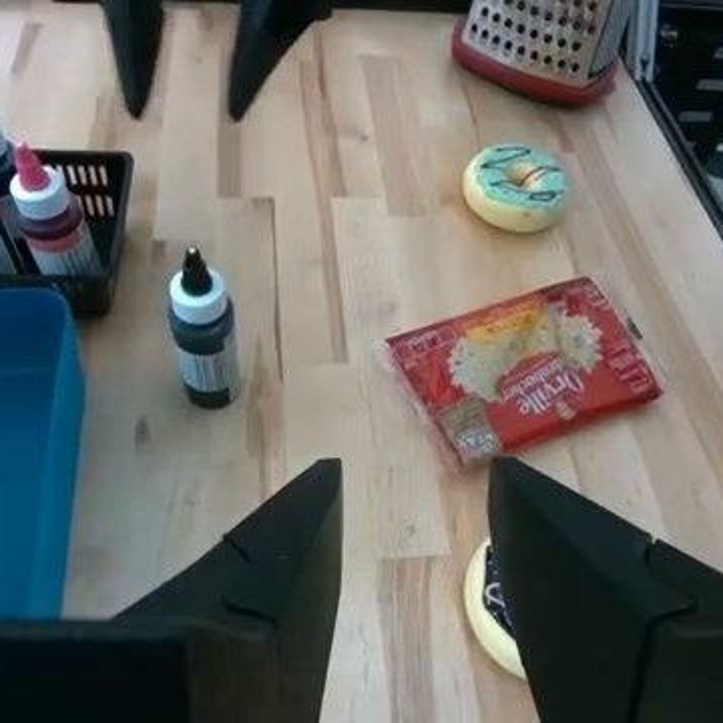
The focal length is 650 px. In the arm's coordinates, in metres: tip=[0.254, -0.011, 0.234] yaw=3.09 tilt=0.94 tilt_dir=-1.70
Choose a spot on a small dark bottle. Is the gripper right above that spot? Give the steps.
Small dark bottle: pixel (201, 310)
Going straight down, the gripper lands at: (332, 687)
Gap right in the picture ≈ -0.074 m
Gap up in the picture ≈ 0.156 m
Picture right, in the arm's axes = (cos(yaw), sin(yaw)) = (cos(3.09), sin(3.09)) = (-0.999, 0.052)
Picture up, in the arm's axes = (-sin(yaw), cos(yaw)) = (-0.052, -0.999)
Move = gap right × picture right + gap up × picture up = -0.074 × (-0.999, 0.052) + 0.156 × (-0.052, -0.999) = (0.066, -0.160) m
Target = tip + move = (0.254, -0.011) + (0.066, -0.160) = (0.320, -0.171) m
Length of the move = √(0.066² + (-0.160)²) = 0.173 m
Lined up (within 0.02 m)? 0.173 ≥ 0.02, so no
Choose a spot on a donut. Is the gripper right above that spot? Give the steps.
Donut: pixel (513, 177)
Going straight down, the gripper lands at: (332, 687)
Gap right in the picture ≈ 0.129 m
Gap up in the picture ≈ 0.355 m
Picture right, in the arm's axes = (cos(yaw), sin(yaw)) = (cos(3.09), sin(3.09)) = (-0.999, 0.052)
Picture up, in the arm's axes = (-sin(yaw), cos(yaw)) = (-0.052, -0.999)
Move = gap right × picture right + gap up × picture up = 0.129 × (-0.999, 0.052) + 0.355 × (-0.052, -0.999) = (-0.147, -0.348) m
Target = tip + move = (0.254, -0.011) + (-0.147, -0.348) = (0.107, -0.359) m
Length of the move = √((-0.147)² + (-0.348)²) = 0.378 m
Lined up (within 0.02 m)? 0.378 ≥ 0.02, so no
